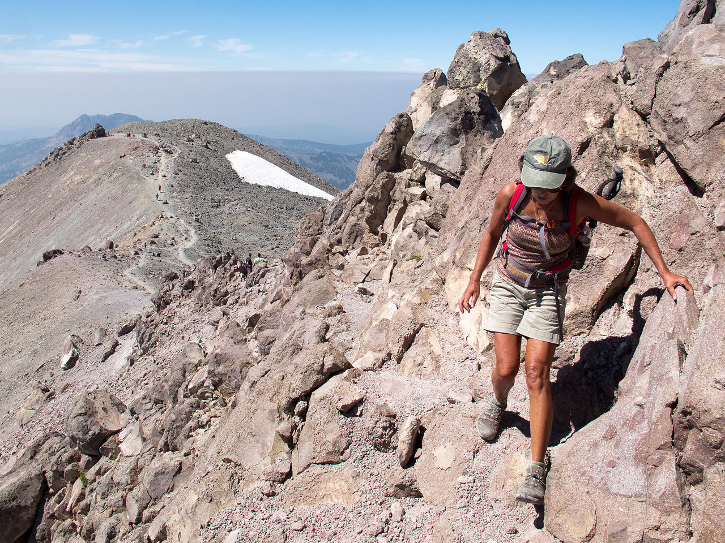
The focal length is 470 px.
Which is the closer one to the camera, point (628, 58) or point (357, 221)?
point (628, 58)

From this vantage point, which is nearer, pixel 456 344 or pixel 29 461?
pixel 456 344

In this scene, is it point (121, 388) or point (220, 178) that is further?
point (220, 178)

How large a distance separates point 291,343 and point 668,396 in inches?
265

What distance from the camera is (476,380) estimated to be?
656 cm

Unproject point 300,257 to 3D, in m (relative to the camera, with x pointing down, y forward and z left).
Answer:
(-0.46, 14.80, 1.96)

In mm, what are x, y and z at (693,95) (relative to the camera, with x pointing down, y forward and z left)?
(-2105, 5777, -3942)

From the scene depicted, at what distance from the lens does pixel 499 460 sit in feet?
17.5

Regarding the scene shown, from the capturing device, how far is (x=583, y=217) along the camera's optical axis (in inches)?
188

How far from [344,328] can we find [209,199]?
34.6m

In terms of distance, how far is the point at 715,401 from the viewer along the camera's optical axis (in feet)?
11.8

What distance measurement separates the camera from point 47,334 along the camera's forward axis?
69.6 ft

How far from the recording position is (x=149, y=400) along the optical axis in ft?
39.6

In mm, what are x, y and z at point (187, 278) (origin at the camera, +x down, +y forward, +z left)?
(288, 18992, 7132)

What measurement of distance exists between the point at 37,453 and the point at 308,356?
9.60 metres

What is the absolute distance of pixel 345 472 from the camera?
5.97m

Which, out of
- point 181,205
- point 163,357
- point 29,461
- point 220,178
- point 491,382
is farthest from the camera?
point 220,178

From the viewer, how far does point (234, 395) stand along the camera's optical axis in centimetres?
972

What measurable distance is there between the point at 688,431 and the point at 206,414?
8.57 m

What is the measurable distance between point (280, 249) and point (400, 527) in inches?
1084

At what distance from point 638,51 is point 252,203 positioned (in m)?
33.6

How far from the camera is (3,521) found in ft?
33.0

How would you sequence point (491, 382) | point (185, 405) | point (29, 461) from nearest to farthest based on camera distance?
1. point (491, 382)
2. point (185, 405)
3. point (29, 461)
